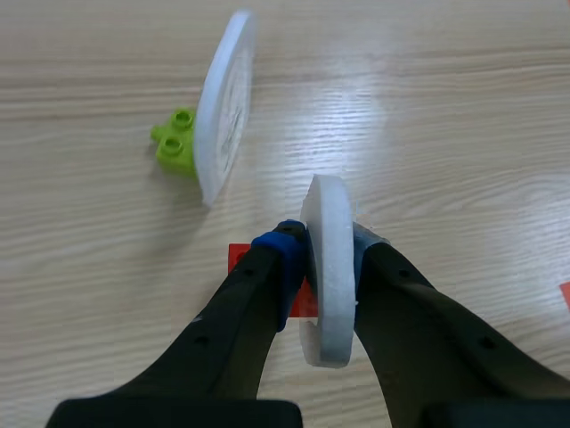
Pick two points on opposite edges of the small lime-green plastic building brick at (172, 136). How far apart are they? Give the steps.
True size: about 3.1 cm
Endpoints: (172, 115), (173, 171)
Size in the image = sqrt((173 - 172)^2 + (171 - 115)^2) = 56 px
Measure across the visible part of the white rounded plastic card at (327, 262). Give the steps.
True size: about 6.5 cm
Endpoints: (327, 366), (328, 176)
Size in the image = sqrt((328 - 327)^2 + (366 - 176)^2) = 190 px
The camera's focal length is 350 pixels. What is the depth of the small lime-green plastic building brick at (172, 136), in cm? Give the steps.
Distance from the camera = focal length * true size / size in the image = 350 * 3.1 / 56 = 19.4 cm
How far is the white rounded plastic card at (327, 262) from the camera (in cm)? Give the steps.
Distance from the camera = focal length * true size / size in the image = 350 * 6.5 / 190 = 12.0 cm
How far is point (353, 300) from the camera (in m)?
0.108
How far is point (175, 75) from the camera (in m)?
0.223
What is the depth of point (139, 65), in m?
0.220
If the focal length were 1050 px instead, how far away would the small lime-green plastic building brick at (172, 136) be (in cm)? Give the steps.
Distance from the camera = focal length * true size / size in the image = 1050 * 3.1 / 56 = 58.1 cm
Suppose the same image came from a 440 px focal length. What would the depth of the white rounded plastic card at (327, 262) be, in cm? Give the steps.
Distance from the camera = focal length * true size / size in the image = 440 * 6.5 / 190 = 15.1 cm
